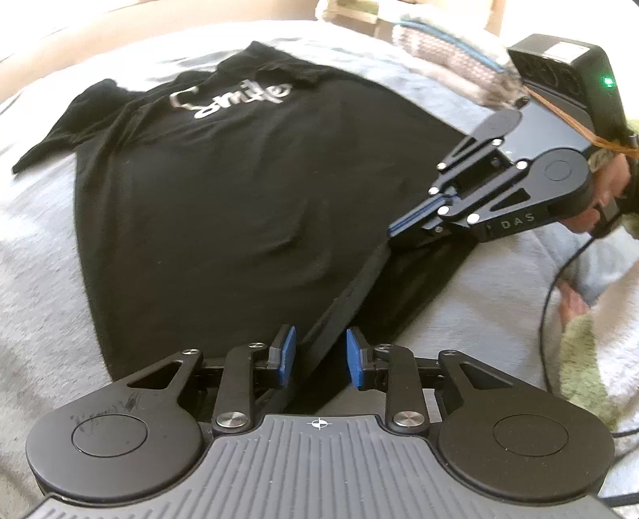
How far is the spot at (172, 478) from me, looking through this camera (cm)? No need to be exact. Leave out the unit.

4

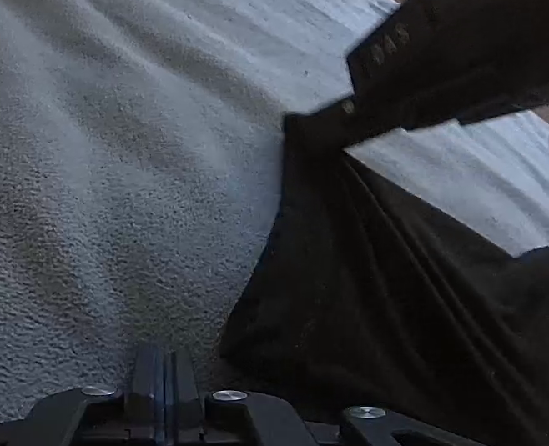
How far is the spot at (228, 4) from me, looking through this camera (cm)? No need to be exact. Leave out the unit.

38

